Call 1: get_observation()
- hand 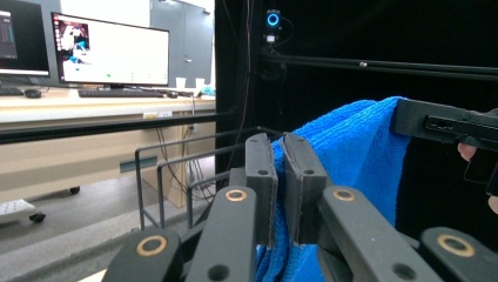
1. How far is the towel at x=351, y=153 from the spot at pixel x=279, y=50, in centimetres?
133.8cm
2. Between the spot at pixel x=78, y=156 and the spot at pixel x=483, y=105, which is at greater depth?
The spot at pixel x=78, y=156
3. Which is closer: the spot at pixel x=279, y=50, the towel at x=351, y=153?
The towel at x=351, y=153
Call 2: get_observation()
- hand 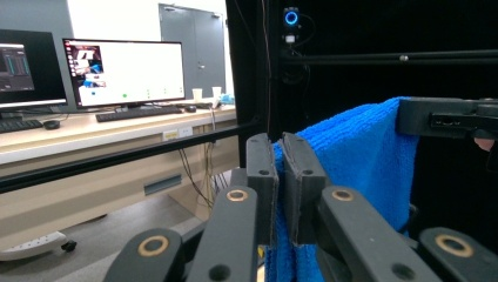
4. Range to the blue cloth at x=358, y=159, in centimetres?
14.8cm
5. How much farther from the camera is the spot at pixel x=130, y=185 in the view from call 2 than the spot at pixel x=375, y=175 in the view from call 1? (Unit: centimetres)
109.6cm
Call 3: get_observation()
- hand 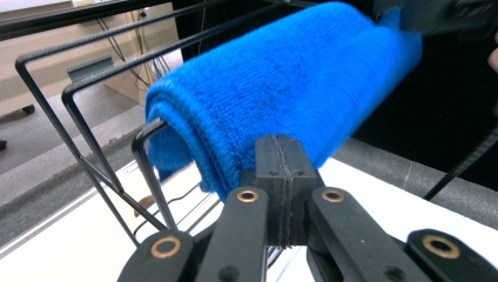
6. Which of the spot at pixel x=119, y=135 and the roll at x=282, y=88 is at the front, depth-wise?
The roll at x=282, y=88
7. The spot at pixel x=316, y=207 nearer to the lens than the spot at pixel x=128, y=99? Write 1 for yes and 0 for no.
1
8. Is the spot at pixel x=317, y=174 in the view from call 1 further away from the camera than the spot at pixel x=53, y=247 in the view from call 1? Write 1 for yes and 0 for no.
0
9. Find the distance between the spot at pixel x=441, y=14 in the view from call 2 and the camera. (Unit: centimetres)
83.8cm
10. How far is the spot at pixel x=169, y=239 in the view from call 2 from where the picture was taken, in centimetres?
5.8cm
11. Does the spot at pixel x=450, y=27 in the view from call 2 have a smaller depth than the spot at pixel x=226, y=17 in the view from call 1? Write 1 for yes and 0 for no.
1
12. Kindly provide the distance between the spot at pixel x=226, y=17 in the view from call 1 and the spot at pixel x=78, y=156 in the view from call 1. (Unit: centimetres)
100.0cm
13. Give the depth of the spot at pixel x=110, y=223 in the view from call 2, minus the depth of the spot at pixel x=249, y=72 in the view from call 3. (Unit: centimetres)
154.5cm
